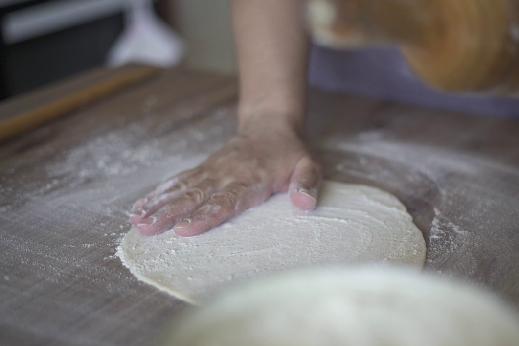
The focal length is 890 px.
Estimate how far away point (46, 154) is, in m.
0.78
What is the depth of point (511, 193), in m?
0.69
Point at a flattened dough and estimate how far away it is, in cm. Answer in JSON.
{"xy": [277, 241], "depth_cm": 63.2}
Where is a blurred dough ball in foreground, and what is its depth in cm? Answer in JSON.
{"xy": [354, 315], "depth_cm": 55.3}
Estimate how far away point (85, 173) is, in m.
0.75
